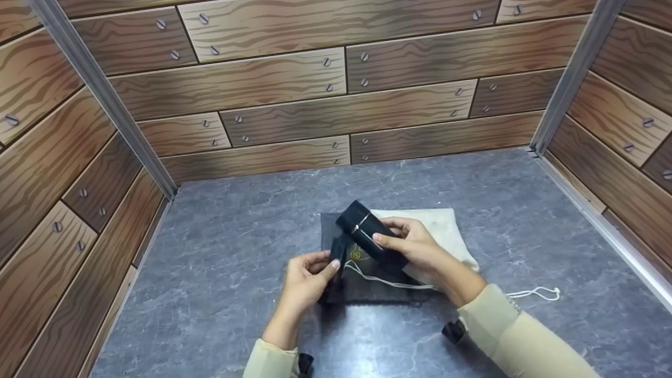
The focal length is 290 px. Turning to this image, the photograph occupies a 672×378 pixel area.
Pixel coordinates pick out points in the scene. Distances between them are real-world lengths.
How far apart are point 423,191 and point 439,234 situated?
0.186 metres

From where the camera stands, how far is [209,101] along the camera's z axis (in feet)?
2.497

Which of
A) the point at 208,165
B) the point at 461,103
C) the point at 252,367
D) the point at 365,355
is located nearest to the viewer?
the point at 252,367

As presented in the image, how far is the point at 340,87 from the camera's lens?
751 mm

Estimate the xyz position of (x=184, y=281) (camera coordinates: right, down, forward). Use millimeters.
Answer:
(-334, 234, 674)

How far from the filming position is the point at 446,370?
49.8cm

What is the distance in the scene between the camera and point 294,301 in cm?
45.8

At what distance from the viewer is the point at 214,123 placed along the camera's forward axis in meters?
0.800

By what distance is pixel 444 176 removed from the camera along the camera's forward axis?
0.832 meters

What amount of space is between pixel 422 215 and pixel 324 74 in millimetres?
423

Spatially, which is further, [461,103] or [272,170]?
[272,170]

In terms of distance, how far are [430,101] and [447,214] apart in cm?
32.8

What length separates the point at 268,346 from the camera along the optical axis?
0.424 meters

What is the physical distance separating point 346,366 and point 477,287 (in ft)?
0.883

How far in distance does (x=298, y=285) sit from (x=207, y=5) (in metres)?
0.602

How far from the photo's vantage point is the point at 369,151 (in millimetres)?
901

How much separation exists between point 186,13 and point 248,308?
649 millimetres

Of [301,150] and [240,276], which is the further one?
[301,150]

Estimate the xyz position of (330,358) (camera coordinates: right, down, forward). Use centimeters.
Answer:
(0.9, 32.4, 52.7)

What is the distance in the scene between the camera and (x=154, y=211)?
2.852 feet

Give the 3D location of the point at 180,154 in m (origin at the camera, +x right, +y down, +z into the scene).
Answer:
(-0.445, -0.086, 0.874)

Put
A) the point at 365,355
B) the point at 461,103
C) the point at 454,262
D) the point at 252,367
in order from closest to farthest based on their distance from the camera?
the point at 252,367
the point at 454,262
the point at 365,355
the point at 461,103

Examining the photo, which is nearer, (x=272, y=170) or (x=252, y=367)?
(x=252, y=367)
